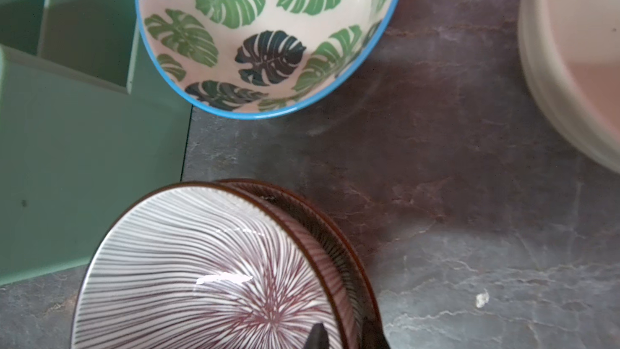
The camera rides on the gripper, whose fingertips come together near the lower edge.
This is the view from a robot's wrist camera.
Q: Tell me the sideways offset of the green file organizer at column 68, row 121 relative to the end effector.
A: Left: 11.5 cm
Q: Homework: given the wrist camera view, must the robot's hand move up or down to point directly at the green file organizer at column 68, row 121?
A: Up
Q: By how much should the gripper move forward to bring its tips level with the green file organizer at column 68, row 121?
A: 5.2 cm
